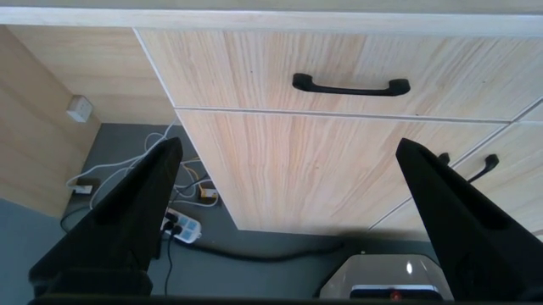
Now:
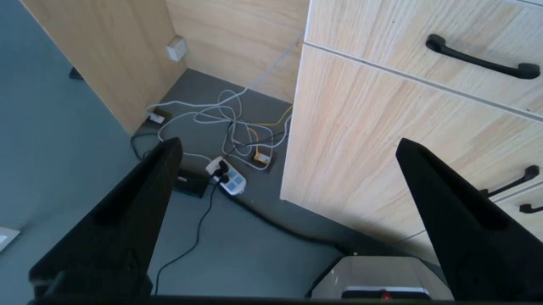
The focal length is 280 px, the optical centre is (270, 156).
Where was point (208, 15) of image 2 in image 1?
[98, 68]
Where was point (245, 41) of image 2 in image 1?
[149, 83]
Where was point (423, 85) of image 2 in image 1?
[313, 116]
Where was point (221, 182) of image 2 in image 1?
[174, 234]
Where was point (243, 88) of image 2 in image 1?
[167, 126]
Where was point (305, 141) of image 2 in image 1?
[232, 184]
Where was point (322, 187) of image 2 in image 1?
[272, 213]
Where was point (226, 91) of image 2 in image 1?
[151, 134]
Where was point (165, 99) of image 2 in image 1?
[87, 165]
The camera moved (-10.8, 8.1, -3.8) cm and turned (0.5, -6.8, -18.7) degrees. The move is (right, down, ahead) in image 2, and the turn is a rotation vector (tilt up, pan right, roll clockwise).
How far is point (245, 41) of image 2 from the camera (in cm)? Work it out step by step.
Match in image 1: (149, 83)
Lens distortion: small
Corrected for the turn = (149, 83) rotated by (-0.5, 6.8, 18.7) degrees = (214, 60)
Parallax in x = 214 - 245 = -31 px
Pixels from centre = 214 - 270 = -56 px
Depth = (focal length × move right - pixels from centre × move ahead) / parallax = (280 × (-10.8) - (-56) × (-3.8)) / (-31) = (-3024 - 212.8) / (-31) = -3236.8 / (-31) = 104.4 cm
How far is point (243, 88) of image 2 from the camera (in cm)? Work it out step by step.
Match in image 1: (167, 126)
Lens distortion: small
Corrected for the turn = (167, 126) rotated by (-0.5, 6.8, 18.7) degrees = (217, 104)
Parallax in x = 217 - 243 = -26 px
Pixels from centre = 217 - 270 = -53 px
Depth = (focal length × move right - pixels from centre × move ahead) / parallax = (280 × (-10.8) - (-53) × (-3.8)) / (-26) = (-3024 - 201.4) / (-26) = -3225.4 / (-26) = 124.1 cm
